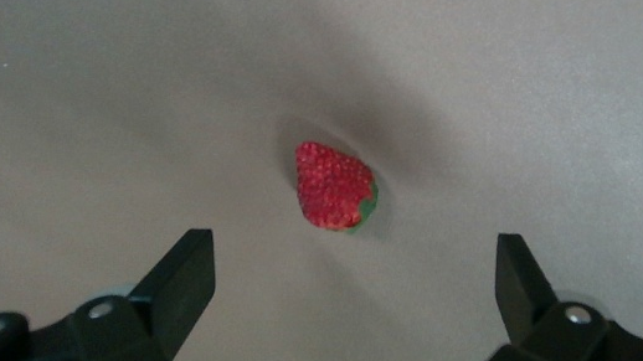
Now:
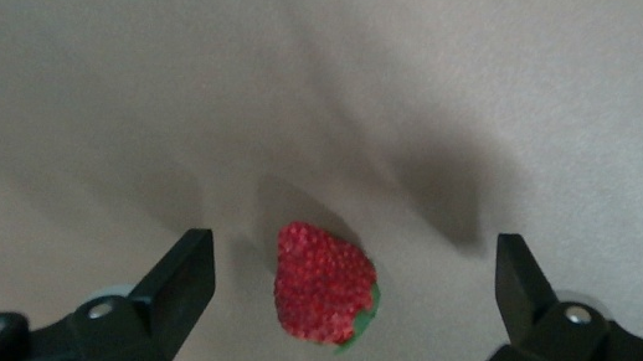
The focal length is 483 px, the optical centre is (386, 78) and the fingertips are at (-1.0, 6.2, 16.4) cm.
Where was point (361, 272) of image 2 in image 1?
[360, 173]
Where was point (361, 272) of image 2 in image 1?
[360, 173]
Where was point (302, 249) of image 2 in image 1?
[314, 158]
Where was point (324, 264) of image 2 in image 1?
[332, 167]
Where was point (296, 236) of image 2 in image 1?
[308, 150]
